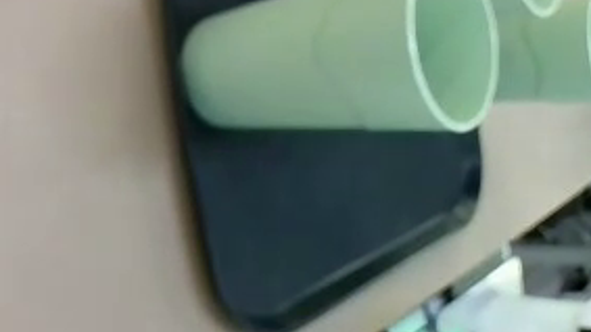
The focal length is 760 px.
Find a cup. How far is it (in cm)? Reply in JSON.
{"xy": [383, 49], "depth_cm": 32.7}
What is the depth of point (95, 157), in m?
0.368
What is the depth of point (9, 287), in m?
0.325
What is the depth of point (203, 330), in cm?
42.6
